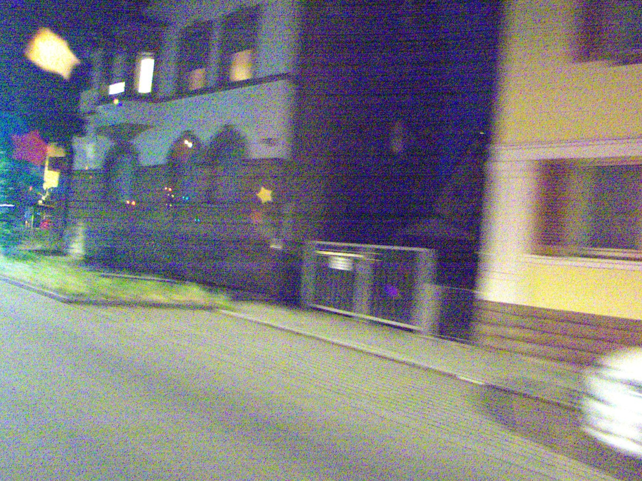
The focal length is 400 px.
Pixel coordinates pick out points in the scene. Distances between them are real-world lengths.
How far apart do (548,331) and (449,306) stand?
257cm

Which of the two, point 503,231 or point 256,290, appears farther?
point 256,290

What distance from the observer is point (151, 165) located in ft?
39.4

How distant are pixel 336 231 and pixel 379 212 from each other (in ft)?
12.3

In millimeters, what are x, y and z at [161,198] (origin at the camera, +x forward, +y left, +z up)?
(11612, 4723, 1190)

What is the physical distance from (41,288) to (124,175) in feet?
20.2

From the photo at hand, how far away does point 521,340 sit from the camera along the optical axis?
6.79 metres

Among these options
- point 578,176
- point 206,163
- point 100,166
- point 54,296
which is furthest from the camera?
point 100,166

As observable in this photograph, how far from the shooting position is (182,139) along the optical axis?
11.4 metres

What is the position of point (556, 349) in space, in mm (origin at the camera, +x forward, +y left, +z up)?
(6472, -3808, -1704)

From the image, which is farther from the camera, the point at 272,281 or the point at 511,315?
the point at 272,281

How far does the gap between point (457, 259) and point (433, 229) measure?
1.23 metres

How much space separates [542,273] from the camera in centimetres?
671

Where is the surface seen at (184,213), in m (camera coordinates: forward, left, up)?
(11.05, 3.85, 0.72)

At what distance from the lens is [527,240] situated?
685 cm

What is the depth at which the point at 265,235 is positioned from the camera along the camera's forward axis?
31.5 feet

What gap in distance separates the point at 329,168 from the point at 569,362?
7.61m

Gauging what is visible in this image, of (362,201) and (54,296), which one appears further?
(362,201)

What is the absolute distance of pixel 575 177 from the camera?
6545 millimetres

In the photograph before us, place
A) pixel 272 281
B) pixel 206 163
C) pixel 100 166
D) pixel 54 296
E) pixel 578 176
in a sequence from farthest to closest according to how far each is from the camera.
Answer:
pixel 100 166, pixel 206 163, pixel 272 281, pixel 54 296, pixel 578 176

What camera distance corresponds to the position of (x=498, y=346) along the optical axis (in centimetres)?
689

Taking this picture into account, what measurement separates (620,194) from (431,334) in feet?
12.6

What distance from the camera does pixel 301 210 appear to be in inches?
415
